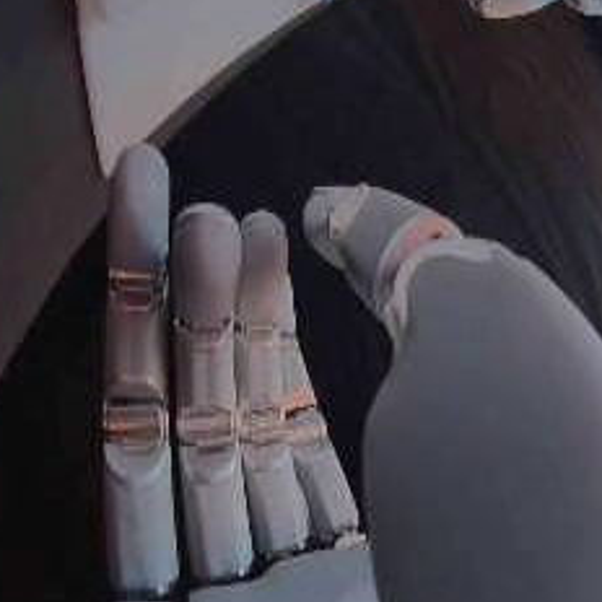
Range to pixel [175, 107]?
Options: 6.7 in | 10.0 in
10.0 in
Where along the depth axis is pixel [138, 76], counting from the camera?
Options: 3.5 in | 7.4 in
7.4 in
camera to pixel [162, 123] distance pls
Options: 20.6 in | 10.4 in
10.4 in
